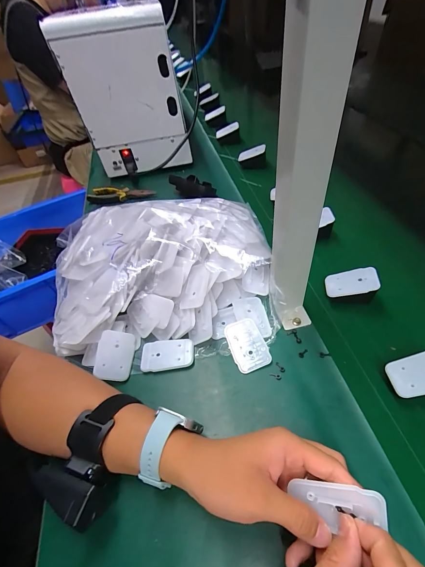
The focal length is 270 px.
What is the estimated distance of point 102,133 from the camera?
27.06 inches

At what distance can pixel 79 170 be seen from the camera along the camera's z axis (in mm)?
1387

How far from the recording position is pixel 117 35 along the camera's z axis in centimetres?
57.4

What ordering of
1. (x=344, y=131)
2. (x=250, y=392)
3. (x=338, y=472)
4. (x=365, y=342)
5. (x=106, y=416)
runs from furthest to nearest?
(x=344, y=131), (x=365, y=342), (x=250, y=392), (x=106, y=416), (x=338, y=472)

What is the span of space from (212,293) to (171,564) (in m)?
0.295

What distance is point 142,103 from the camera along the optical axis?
2.181 feet

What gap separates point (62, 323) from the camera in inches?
15.59

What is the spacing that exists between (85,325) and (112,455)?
0.598 ft

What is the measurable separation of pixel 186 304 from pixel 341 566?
0.987ft

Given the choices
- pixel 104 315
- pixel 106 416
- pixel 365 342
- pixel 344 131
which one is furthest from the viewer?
pixel 344 131

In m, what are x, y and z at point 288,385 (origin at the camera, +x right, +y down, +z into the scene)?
(0.093, 0.125, 0.308)

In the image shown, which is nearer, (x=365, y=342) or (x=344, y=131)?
(x=365, y=342)

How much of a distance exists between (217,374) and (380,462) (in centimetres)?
19.7

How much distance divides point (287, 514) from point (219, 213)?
374mm

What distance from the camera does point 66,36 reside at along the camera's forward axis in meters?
0.575

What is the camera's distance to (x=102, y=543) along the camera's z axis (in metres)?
0.230

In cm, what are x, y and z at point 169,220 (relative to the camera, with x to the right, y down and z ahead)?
(-5.9, -8.5, 41.4)

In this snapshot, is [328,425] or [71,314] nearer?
[328,425]

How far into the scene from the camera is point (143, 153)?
0.718 meters

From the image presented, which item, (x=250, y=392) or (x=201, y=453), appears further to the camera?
(x=250, y=392)

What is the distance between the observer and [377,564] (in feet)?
0.417

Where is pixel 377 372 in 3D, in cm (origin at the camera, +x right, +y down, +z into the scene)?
(20.7, 11.3, 31.2)

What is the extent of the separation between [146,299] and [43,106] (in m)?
1.265
